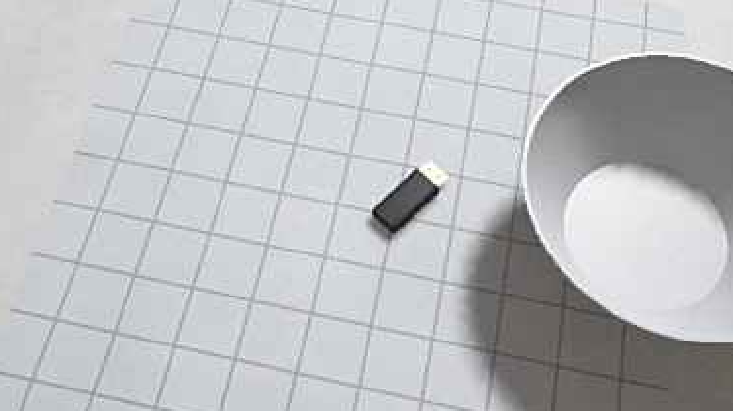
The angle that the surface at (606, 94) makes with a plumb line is 27 deg.
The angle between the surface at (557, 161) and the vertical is 32 deg.
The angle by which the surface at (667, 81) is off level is 65 deg.
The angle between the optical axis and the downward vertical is 25 deg.
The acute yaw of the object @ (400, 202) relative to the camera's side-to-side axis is 46 deg.
